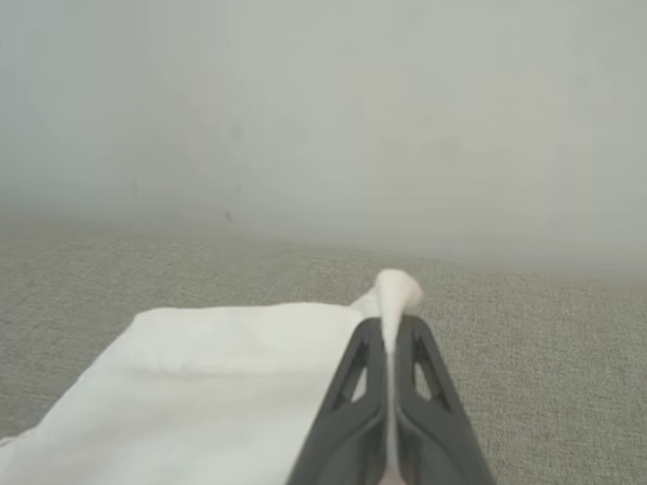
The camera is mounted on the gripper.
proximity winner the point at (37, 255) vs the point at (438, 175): point at (37, 255)
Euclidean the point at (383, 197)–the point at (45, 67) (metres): 0.30
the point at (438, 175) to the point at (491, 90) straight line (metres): 0.08
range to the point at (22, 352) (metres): 0.27
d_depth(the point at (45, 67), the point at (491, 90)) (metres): 0.08
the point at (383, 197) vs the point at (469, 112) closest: point at (469, 112)
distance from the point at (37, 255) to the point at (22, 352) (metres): 0.09
